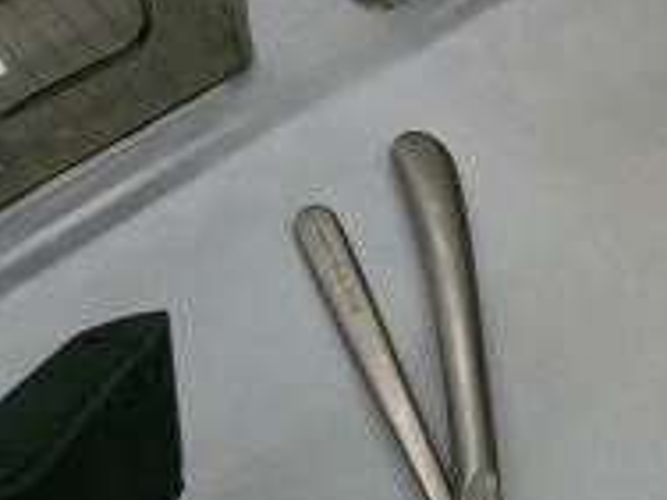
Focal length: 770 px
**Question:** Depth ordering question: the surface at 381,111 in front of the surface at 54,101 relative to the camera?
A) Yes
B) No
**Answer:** B

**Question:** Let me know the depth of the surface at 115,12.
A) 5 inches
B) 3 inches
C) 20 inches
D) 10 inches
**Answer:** D

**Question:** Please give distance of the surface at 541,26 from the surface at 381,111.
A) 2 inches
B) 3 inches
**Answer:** B

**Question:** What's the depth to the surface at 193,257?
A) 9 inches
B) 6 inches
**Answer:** A

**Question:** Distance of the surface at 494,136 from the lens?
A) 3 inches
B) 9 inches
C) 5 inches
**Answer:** B

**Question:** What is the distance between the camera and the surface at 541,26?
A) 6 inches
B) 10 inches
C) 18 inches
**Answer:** B

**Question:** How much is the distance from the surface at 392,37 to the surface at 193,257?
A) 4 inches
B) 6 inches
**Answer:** A

